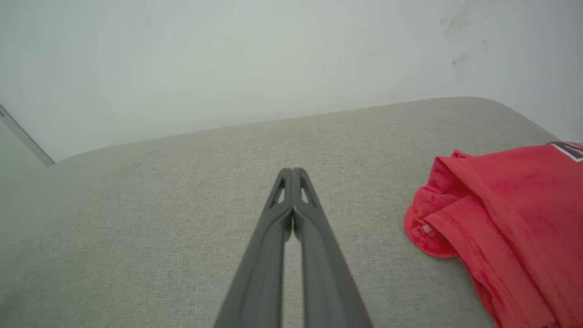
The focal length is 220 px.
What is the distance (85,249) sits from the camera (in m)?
0.274

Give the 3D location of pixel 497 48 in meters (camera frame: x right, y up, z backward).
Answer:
(0.498, 0.267, -0.510)

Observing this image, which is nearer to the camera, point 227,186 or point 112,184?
point 227,186

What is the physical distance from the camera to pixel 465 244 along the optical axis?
16.5cm

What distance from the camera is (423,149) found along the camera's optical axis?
31.0 centimetres

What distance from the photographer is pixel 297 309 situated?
0.183 m

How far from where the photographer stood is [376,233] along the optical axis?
0.728ft

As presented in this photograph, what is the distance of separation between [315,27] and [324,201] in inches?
17.84

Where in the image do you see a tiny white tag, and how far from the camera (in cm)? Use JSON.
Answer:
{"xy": [426, 228], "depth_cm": 20.2}

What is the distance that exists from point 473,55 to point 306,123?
459 millimetres

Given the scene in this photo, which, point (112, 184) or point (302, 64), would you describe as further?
point (302, 64)

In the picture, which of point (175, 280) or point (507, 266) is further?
point (175, 280)

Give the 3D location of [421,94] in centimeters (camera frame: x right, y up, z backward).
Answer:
(35.0, 17.8, -59.0)

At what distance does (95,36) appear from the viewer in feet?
1.893

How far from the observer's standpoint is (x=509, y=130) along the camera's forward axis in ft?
1.047

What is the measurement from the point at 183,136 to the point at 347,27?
1.524 ft

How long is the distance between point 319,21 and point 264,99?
24.2cm

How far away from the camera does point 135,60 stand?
1.989 feet
